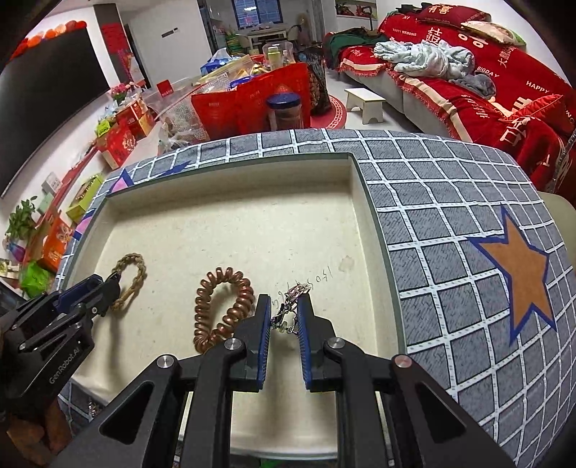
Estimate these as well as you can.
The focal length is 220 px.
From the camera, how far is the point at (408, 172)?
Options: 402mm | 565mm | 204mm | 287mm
204mm
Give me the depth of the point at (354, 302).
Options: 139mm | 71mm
139mm
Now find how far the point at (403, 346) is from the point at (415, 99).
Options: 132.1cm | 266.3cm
132.1cm
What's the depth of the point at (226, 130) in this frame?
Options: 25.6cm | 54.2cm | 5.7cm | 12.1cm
54.2cm
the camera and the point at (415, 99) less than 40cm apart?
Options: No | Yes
No
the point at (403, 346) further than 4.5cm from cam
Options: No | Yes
Yes
